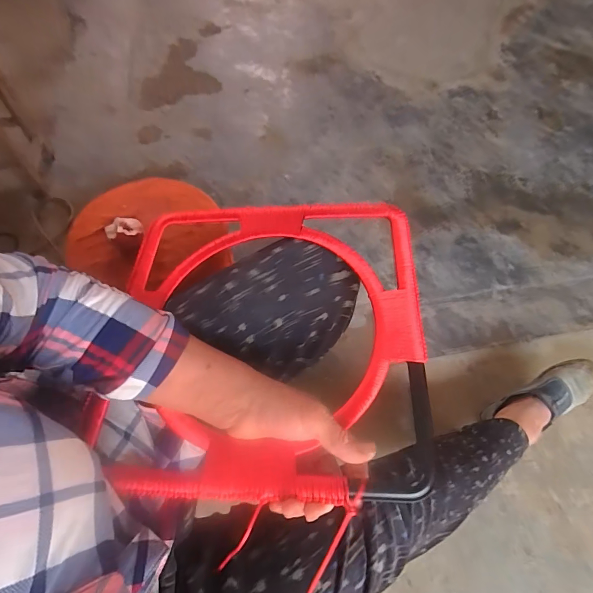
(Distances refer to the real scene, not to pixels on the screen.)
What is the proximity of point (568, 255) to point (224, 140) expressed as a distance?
3.753ft

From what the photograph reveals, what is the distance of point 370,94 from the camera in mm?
1259

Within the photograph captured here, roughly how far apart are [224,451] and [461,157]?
1216 mm

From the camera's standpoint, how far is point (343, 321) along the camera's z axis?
0.44 metres

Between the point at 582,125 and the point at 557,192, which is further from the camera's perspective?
the point at 582,125

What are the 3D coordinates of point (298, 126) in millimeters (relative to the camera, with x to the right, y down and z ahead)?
(6, -600, 1257)

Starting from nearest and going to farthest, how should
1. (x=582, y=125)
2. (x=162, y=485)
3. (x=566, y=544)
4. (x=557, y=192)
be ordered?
(x=162, y=485) → (x=566, y=544) → (x=557, y=192) → (x=582, y=125)

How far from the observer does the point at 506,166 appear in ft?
3.81

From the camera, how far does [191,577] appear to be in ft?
1.05

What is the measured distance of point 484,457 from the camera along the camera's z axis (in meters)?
0.57

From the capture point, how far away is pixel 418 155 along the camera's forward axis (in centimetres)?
116.5

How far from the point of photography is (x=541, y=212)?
3.537ft

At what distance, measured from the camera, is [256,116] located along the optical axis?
1290 mm

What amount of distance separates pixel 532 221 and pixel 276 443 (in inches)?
43.22

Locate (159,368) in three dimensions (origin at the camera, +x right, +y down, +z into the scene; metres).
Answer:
(-0.121, 0.064, 0.313)

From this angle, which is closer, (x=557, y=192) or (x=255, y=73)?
(x=557, y=192)

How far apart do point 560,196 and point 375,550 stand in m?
1.18

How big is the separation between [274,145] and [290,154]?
8.0 centimetres

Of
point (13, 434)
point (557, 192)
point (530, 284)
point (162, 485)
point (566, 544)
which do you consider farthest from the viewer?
point (557, 192)

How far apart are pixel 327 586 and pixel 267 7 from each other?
2.10 metres

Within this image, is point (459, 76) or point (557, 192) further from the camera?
point (459, 76)

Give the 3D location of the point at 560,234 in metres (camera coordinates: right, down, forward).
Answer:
(0.780, -0.184, 1.047)

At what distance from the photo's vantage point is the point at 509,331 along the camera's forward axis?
0.86 m
